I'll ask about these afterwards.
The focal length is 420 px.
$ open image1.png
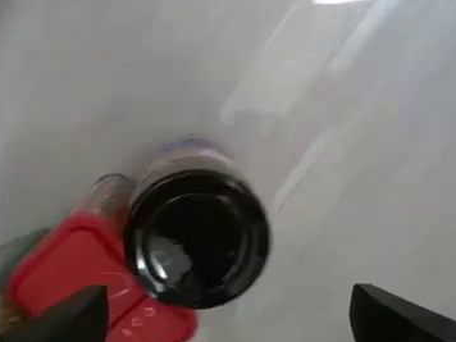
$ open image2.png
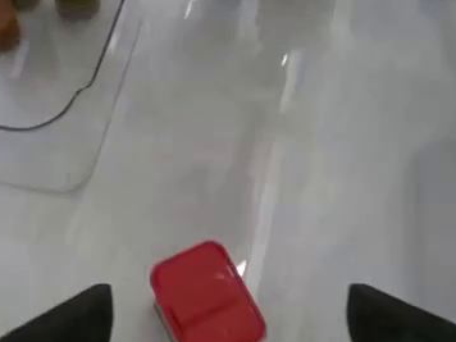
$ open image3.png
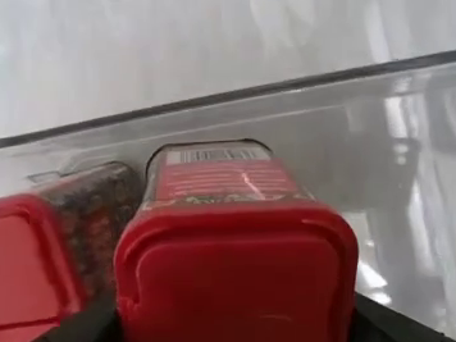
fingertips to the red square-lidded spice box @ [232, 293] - 2.9 centimeters
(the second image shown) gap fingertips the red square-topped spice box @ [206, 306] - 12.1 centimeters
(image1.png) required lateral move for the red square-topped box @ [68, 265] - left
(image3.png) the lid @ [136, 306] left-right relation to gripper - left
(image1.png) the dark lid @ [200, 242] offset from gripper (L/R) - 0.9 centimeters to the left
